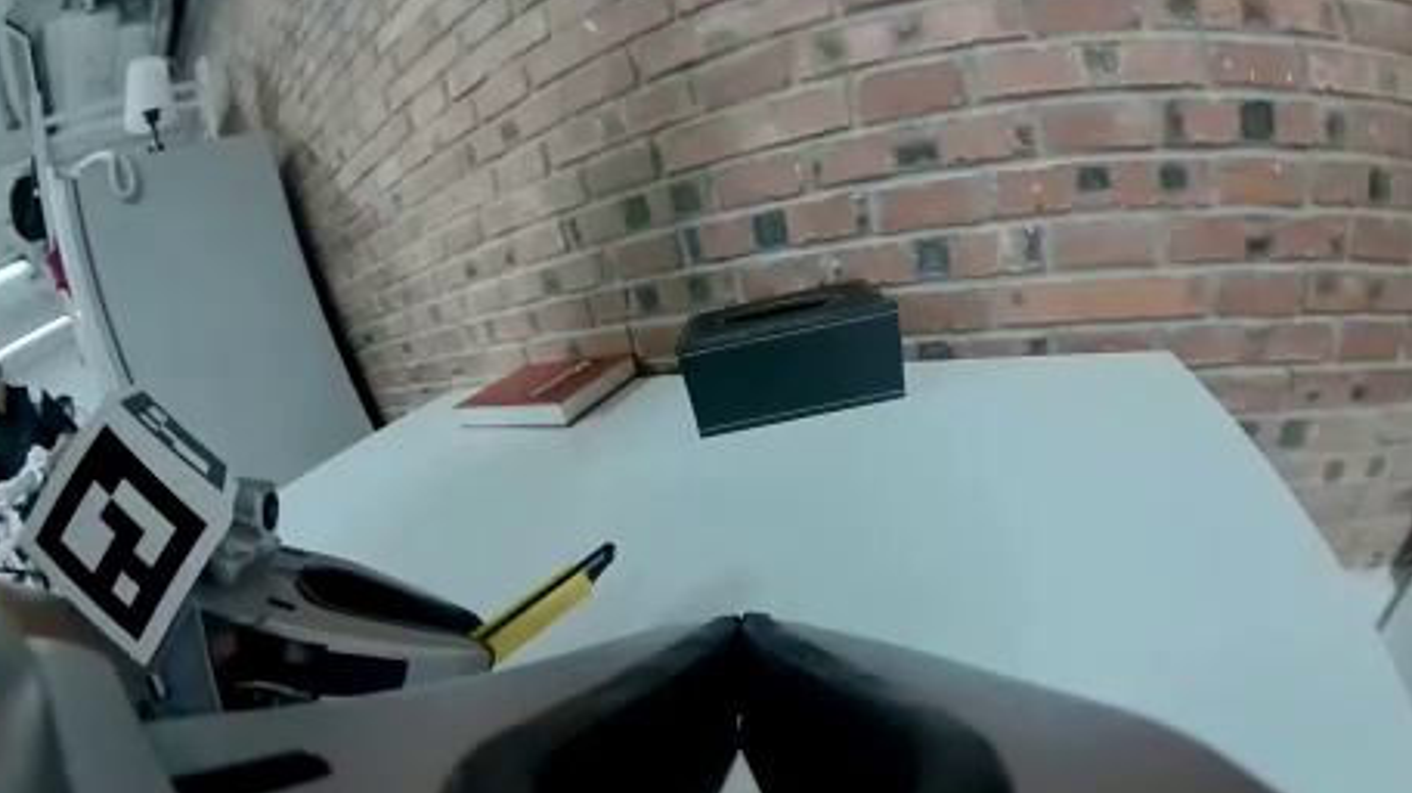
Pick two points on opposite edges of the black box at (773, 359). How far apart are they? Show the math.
Real size ≈ 19.3 cm
Edge pixels: (687, 378), (899, 332)
Size in the image = √((899 - 687)² + (378 - 332)²) = 217 px
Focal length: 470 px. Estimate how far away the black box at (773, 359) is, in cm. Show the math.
Depth = focal length × real size / size in the image = 470 × 19.3 / 217 = 41.8 cm
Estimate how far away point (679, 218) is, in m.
0.555
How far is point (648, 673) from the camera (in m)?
0.078
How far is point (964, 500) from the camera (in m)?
0.282
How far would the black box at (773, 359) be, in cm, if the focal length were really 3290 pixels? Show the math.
Depth = focal length × real size / size in the image = 3290 × 19.3 / 217 = 292.6 cm
